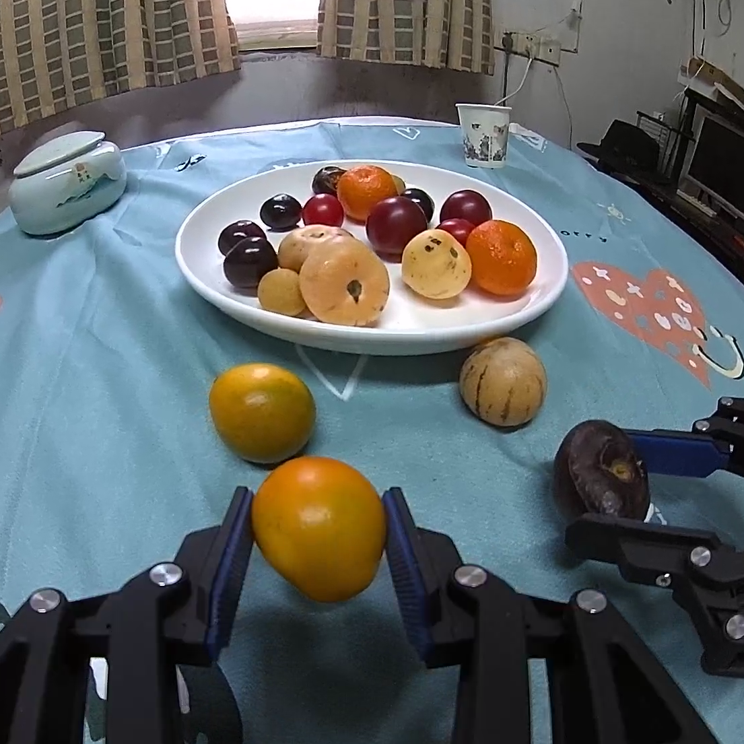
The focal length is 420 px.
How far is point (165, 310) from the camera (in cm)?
22.8
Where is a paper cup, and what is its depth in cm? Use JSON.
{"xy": [486, 123], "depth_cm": 39.0}
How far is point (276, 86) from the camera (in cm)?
85.5
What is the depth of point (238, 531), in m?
0.099
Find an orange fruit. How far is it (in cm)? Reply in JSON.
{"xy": [318, 512], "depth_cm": 10.1}
